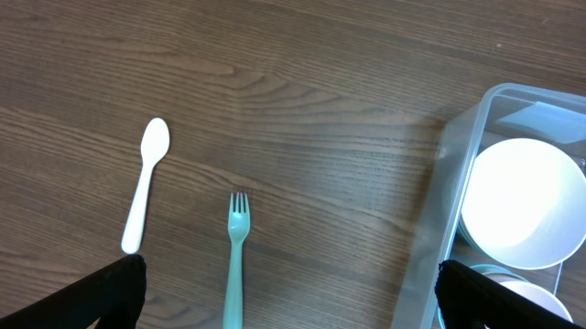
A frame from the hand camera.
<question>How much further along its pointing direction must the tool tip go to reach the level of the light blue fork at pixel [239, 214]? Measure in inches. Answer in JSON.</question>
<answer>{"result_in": 8.2}</answer>
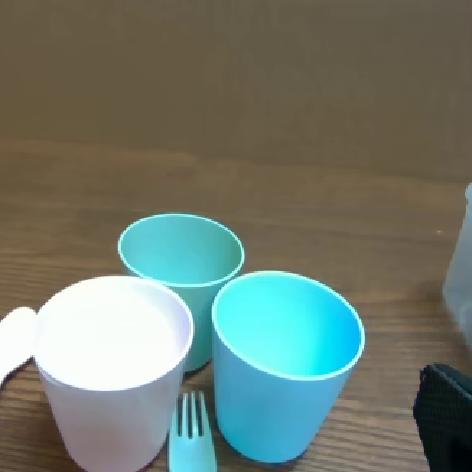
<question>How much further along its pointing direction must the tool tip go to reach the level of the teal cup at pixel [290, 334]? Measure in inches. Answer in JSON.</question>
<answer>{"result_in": 5.8}</answer>
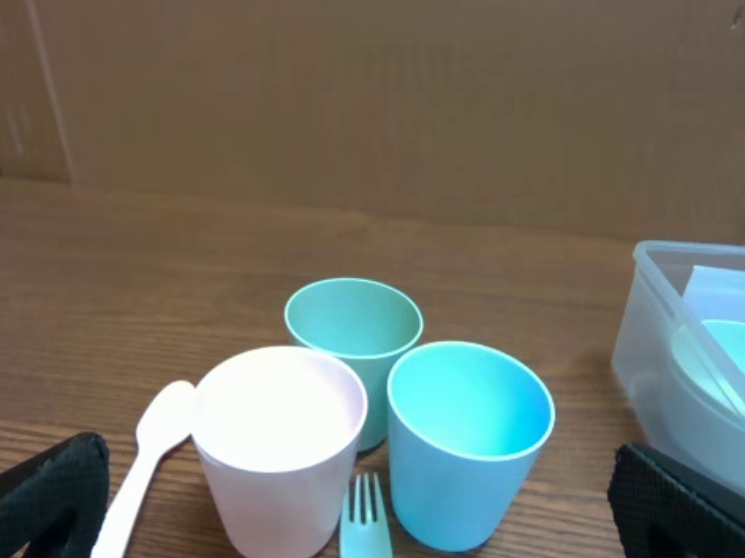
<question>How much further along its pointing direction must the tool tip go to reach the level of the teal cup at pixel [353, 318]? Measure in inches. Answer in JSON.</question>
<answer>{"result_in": 8.2}</answer>
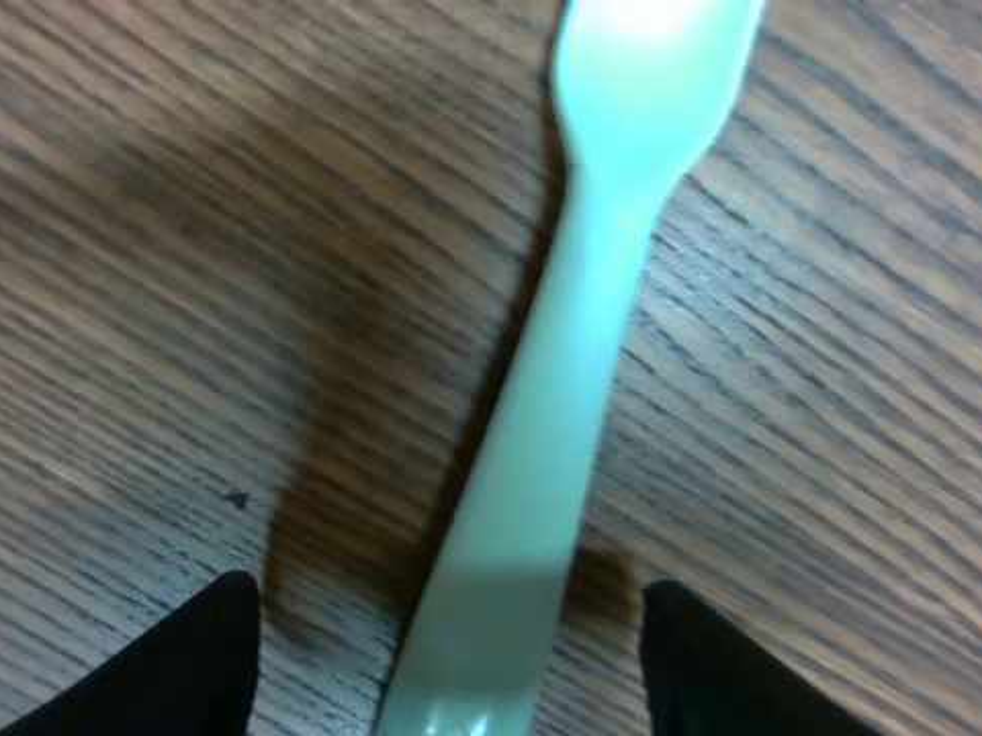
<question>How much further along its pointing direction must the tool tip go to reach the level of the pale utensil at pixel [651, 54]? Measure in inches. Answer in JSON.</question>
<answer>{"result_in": 1.2}</answer>
